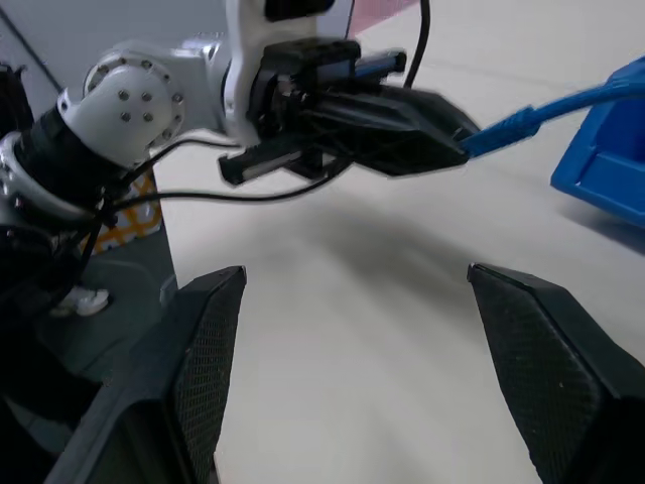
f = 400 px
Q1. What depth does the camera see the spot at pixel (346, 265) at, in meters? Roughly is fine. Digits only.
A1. 0.28

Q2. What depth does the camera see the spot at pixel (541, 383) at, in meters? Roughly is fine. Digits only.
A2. 0.07

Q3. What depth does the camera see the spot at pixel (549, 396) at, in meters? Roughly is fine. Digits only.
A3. 0.07

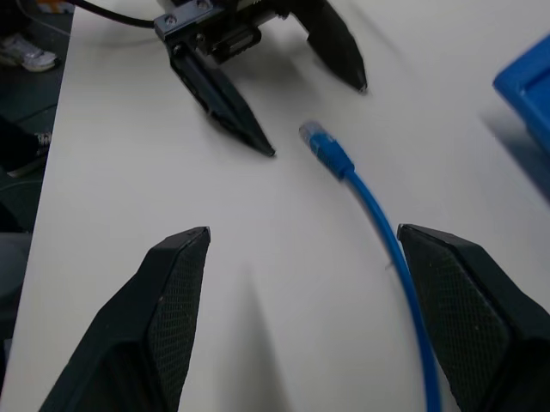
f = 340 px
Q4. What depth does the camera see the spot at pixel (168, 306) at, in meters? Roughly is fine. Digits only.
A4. 0.07

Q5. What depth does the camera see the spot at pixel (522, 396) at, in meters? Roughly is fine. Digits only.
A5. 0.06

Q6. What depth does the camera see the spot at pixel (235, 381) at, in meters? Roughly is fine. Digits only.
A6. 0.14

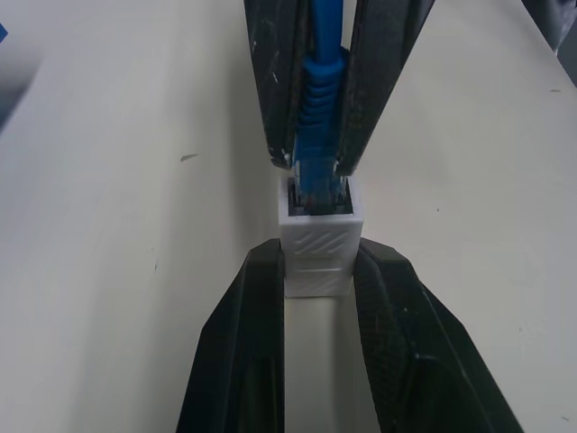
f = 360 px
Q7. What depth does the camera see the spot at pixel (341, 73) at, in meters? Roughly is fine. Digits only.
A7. 0.06

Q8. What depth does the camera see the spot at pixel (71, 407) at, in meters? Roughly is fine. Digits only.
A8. 0.09

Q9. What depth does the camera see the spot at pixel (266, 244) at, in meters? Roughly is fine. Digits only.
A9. 0.09

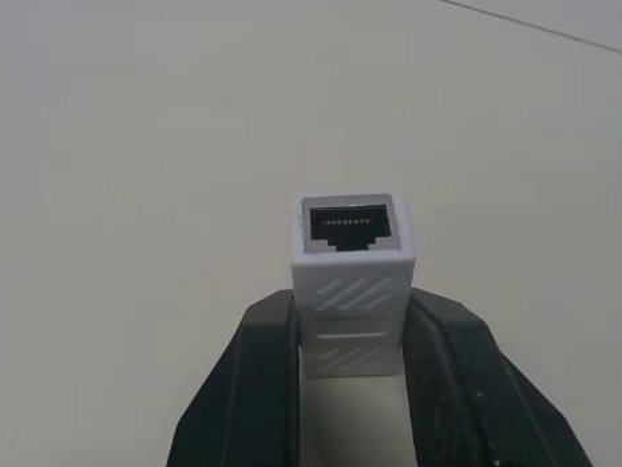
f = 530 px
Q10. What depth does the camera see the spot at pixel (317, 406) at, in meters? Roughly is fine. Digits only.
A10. 0.10

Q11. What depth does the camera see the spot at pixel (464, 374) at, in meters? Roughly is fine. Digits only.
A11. 0.07

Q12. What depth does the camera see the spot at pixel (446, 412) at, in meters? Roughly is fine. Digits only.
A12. 0.07

